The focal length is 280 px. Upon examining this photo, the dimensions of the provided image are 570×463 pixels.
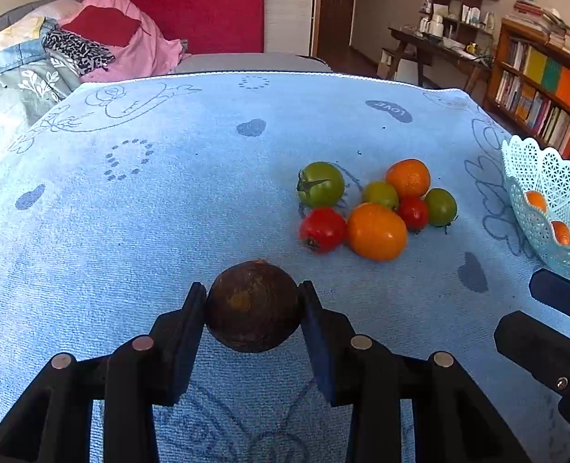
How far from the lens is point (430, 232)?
0.674ft

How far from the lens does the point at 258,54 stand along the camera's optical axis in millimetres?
1867

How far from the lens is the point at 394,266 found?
181mm

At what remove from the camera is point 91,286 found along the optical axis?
0.139 meters

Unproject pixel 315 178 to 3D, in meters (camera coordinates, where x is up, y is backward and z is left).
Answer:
(0.036, -0.191, -0.021)

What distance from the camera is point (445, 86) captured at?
6.703 ft

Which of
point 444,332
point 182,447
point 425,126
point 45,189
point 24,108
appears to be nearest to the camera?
point 182,447

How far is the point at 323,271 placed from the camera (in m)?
0.173

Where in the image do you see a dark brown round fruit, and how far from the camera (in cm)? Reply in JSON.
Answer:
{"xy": [253, 312], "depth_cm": 10.7}

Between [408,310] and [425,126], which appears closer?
[408,310]

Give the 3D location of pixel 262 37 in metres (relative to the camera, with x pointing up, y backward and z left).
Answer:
(2.024, -2.451, 0.178)

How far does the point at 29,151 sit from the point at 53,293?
0.756ft

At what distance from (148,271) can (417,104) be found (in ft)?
1.470

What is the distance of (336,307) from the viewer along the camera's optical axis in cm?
15.7

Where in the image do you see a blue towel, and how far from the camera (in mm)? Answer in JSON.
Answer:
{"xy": [117, 236], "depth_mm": 169}

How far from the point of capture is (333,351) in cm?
7.9

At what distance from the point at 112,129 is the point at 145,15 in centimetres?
201.3

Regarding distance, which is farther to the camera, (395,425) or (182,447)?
(182,447)

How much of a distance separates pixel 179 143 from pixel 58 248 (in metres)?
0.150

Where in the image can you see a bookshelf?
[553,98]
